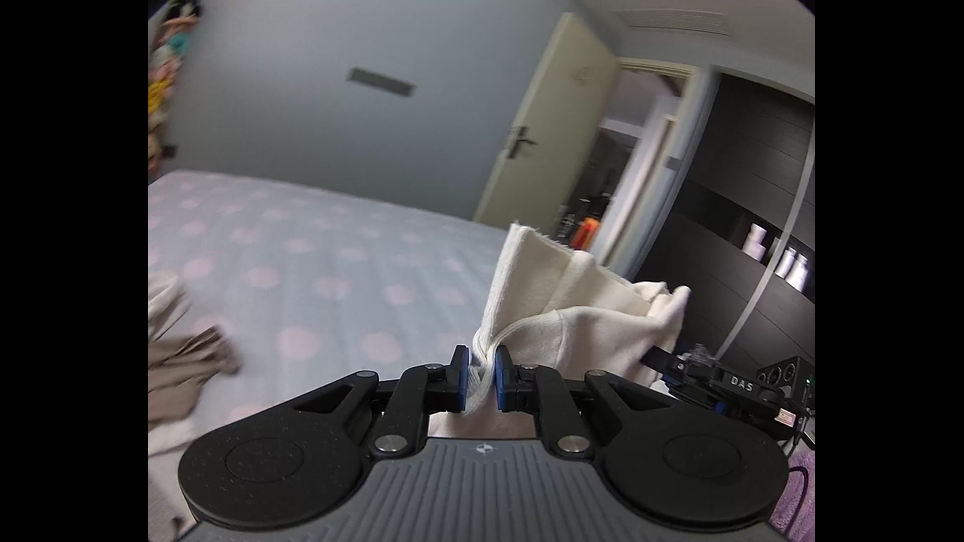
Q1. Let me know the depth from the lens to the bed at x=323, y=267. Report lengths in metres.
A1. 0.64

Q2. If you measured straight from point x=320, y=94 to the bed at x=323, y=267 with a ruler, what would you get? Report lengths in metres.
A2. 1.42

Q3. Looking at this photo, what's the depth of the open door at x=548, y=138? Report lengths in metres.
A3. 2.11

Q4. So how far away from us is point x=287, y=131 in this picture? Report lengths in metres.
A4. 1.42

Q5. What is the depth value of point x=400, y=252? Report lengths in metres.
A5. 0.87

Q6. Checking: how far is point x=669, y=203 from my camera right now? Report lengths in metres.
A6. 1.77

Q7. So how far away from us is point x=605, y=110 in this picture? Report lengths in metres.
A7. 2.22

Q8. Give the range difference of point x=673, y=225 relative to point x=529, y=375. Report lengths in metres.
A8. 1.66

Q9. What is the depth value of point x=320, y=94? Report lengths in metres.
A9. 1.40

